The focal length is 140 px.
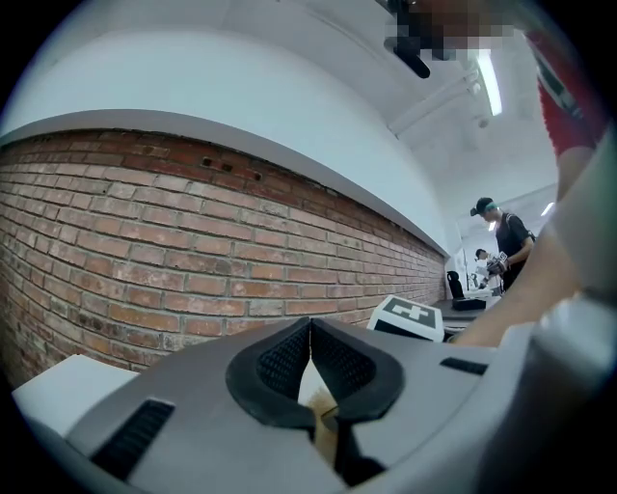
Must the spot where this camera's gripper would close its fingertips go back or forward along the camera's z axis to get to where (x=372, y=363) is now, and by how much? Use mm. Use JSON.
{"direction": "back", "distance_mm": 59}

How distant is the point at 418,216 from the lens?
1.105m

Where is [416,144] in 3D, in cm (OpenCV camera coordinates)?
(188.6, -177.3, 186.6)

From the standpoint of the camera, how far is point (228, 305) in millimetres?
389

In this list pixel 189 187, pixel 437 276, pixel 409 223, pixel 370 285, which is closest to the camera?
pixel 189 187

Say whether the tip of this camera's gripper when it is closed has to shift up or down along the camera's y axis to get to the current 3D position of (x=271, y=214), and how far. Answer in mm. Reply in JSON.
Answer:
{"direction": "up", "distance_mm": 171}

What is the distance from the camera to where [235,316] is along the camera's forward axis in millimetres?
390

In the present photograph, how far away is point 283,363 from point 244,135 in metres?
0.584

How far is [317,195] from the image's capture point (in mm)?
674

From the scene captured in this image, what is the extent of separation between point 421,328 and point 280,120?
72.0 centimetres

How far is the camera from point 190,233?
371 millimetres

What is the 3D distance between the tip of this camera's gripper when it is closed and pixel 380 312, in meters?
0.060

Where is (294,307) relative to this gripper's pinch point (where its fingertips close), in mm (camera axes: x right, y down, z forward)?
(-57, 165, 387)

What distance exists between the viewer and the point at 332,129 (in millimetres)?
656

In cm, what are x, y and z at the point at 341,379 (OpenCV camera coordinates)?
(2.0, 8.1, 6.9)

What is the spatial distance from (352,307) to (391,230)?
70.9 centimetres

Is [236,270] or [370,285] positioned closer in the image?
[236,270]

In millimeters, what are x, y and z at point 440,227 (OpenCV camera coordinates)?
(1931, -281, 1695)

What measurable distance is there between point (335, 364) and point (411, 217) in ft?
3.959

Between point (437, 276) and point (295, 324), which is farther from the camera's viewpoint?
point (437, 276)

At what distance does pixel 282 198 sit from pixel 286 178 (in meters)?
0.110

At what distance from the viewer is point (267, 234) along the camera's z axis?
0.503 metres

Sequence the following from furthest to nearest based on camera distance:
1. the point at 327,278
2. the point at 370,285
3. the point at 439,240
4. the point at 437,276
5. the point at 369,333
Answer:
the point at 437,276 > the point at 439,240 > the point at 370,285 > the point at 327,278 > the point at 369,333

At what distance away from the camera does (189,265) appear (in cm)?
35.3

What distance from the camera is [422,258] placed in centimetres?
134.5

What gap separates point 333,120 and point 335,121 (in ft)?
0.053
